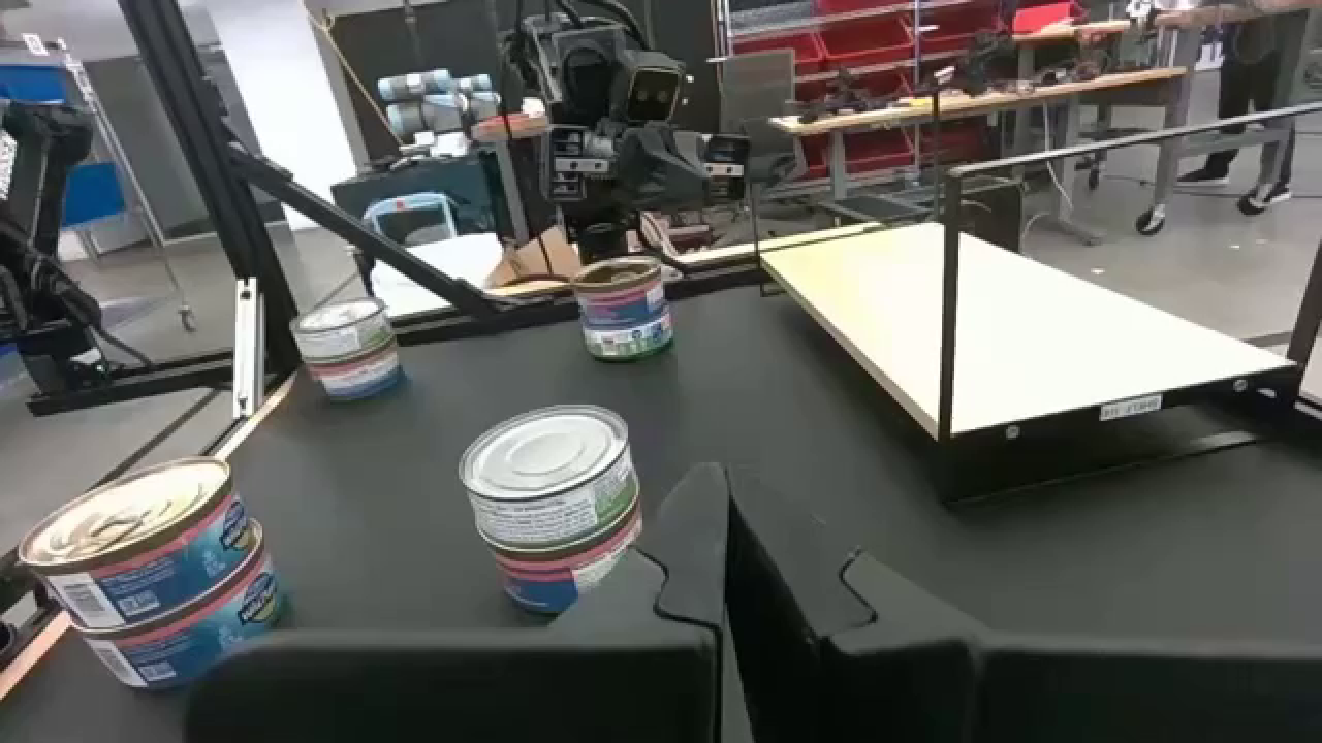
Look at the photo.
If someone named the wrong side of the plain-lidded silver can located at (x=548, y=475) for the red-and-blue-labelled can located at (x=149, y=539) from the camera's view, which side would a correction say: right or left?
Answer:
left
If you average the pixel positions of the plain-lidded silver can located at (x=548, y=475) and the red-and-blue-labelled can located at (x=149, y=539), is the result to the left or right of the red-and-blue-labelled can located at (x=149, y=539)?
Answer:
right
